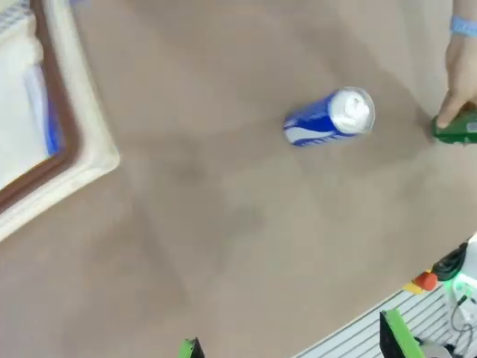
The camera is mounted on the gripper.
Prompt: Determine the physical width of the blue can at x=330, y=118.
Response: roughly 0.044 meters

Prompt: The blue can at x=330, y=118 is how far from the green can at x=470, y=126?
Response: roughly 0.263 meters

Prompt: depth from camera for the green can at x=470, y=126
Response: roughly 0.419 meters

